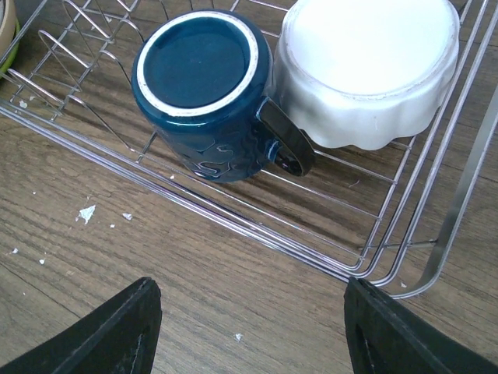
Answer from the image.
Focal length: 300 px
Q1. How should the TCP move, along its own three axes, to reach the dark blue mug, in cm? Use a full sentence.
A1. My fingers reach the dark blue mug once I move 2.7cm to the left, 5.1cm up and 10.2cm forward.

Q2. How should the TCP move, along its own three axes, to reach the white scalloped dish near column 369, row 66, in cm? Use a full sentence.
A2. My fingers reach the white scalloped dish once I move 7.6cm to the right, 5.9cm up and 13.9cm forward.

